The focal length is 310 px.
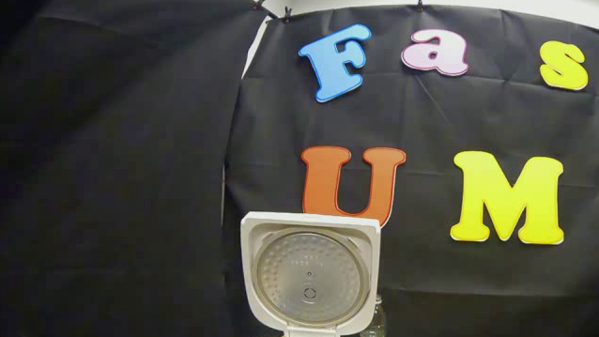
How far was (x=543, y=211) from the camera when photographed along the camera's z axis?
60.3 cm

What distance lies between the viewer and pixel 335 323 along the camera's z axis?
0.451m

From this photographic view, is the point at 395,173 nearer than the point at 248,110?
Yes

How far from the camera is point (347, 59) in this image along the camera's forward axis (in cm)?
97.5

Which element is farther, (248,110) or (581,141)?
(248,110)

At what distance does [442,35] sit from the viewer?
34.39 inches

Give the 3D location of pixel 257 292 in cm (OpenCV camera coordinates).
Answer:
(-8.7, 23.6, 48.7)

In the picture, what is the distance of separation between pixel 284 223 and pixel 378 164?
453 millimetres

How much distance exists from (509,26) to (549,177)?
650 millimetres

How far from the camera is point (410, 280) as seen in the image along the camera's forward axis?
706mm

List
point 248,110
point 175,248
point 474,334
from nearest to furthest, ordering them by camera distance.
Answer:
point 474,334
point 175,248
point 248,110

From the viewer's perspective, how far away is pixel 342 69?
97.2cm

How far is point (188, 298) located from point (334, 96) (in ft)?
2.719

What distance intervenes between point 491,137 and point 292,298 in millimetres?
715

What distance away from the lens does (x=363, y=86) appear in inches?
36.35

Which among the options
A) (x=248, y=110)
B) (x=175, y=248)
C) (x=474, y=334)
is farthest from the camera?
(x=248, y=110)

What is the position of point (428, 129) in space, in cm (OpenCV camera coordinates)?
(36.2, -14.1, 81.0)

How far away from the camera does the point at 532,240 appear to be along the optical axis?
1.951ft

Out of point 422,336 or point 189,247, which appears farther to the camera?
point 189,247

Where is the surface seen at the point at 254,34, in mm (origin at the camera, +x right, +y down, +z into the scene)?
(-226, -602, 1090)

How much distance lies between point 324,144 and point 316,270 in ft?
1.712

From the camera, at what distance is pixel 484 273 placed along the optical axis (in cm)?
62.9

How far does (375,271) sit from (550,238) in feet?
1.812
